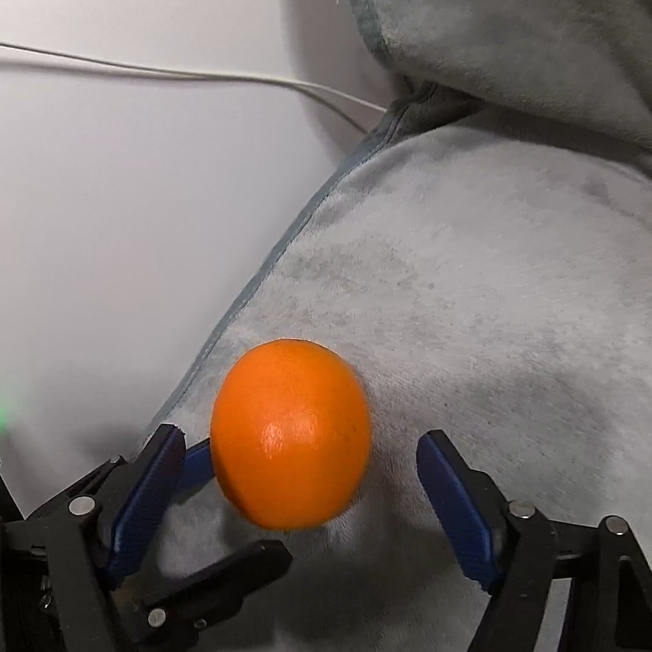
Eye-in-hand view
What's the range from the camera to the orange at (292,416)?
About 0.119 m.
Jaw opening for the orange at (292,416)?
Just about 0.058 m.
